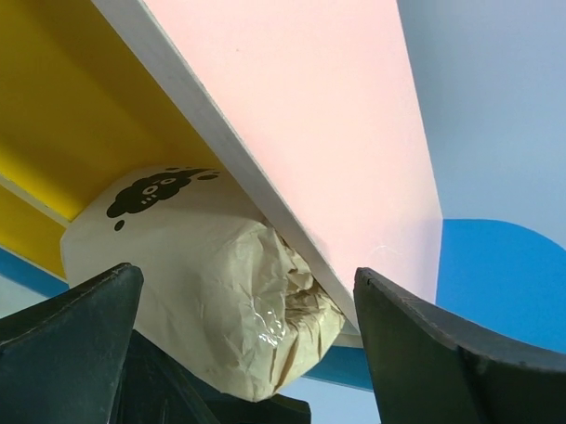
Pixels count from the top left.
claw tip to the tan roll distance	21 millimeters.
